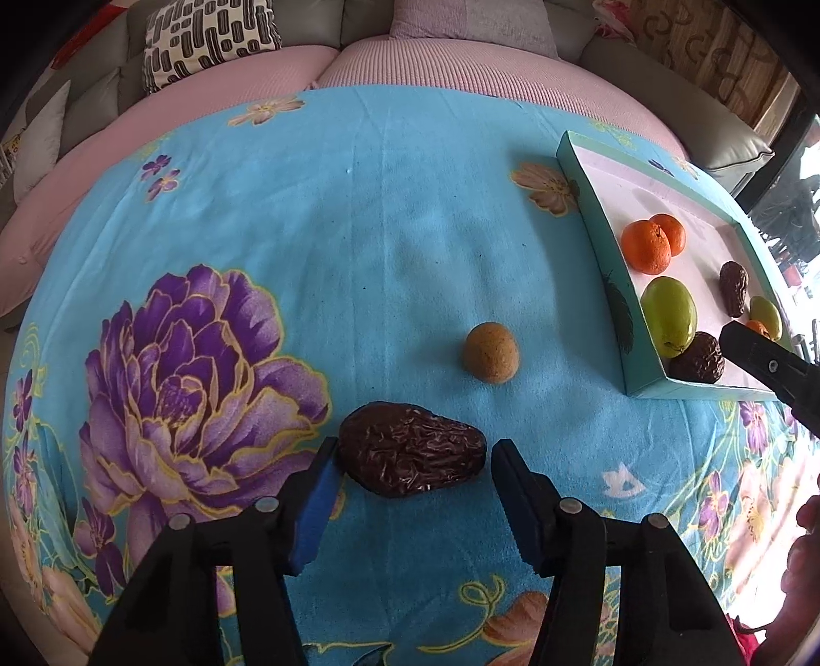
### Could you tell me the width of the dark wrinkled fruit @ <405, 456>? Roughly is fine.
3 cm.

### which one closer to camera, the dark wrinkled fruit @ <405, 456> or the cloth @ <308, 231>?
The dark wrinkled fruit.

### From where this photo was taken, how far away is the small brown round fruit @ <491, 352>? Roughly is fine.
13 cm.

